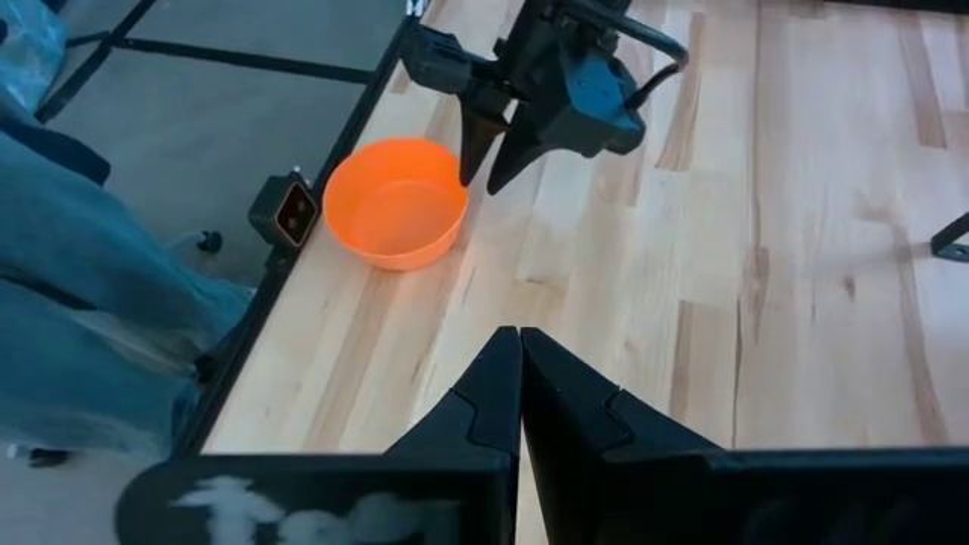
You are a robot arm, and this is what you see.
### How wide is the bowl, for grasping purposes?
To grasp the bowl, the gripper must open about 4.6 inches.

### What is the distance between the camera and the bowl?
The z-distance from the camera to the bowl is 17.5 inches.

